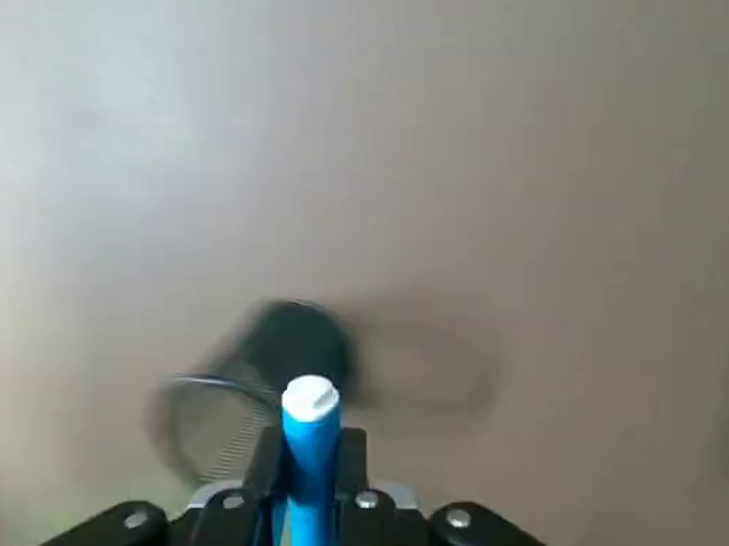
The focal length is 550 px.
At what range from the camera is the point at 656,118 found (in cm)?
24.4

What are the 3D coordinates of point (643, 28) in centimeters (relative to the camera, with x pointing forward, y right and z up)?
(23.2, 11.9, 10.4)

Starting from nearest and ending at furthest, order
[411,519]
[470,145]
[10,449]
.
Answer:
1. [411,519]
2. [470,145]
3. [10,449]

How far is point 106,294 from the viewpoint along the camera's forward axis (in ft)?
1.286

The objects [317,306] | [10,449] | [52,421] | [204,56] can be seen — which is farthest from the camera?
[10,449]

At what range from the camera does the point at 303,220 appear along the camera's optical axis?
0.318m

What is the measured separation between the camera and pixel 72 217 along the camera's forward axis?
372 millimetres

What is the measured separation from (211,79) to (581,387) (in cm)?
26.9

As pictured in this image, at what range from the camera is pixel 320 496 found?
0.446 ft

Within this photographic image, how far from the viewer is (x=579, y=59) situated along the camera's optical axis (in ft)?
0.800

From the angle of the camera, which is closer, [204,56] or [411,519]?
[411,519]

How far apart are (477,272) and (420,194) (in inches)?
2.08

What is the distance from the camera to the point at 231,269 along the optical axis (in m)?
0.348

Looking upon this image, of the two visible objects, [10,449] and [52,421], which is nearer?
[52,421]

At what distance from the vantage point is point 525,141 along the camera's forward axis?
0.868 feet

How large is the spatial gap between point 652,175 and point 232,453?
0.276 metres

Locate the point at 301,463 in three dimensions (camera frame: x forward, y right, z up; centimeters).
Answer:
(13.2, -1.5, -4.6)

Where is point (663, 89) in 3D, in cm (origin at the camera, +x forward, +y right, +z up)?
(23.9, 13.0, 8.0)

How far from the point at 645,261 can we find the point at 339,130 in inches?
6.59

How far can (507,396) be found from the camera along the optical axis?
32.5cm

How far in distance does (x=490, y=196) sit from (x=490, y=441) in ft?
0.514

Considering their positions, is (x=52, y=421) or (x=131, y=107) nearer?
(x=131, y=107)

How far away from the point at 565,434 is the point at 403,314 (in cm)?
11.8
